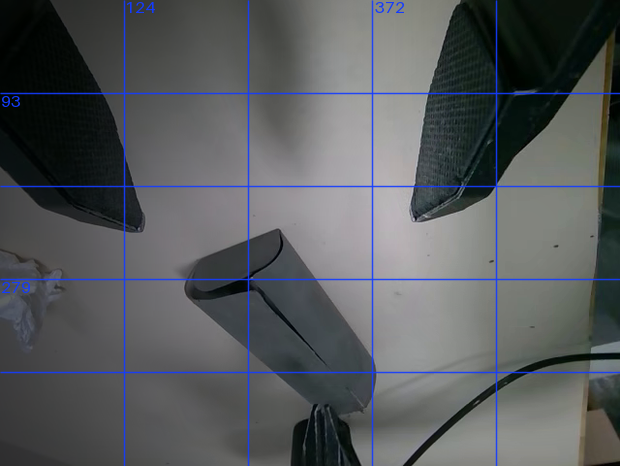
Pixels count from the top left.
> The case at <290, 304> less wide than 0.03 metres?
no
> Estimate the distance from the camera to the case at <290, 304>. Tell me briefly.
0.212 metres from the camera.
